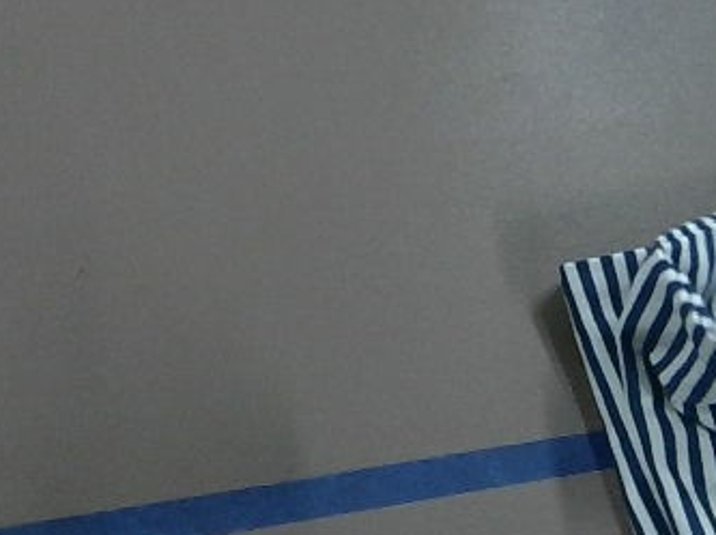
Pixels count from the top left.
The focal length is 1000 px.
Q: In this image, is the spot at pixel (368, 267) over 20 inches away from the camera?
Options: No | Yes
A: No
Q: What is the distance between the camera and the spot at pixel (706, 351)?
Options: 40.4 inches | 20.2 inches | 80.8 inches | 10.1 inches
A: 10.1 inches
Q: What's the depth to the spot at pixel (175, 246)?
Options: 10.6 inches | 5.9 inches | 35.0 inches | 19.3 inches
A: 10.6 inches
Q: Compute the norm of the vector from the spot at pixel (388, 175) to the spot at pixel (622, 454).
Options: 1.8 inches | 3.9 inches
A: 3.9 inches
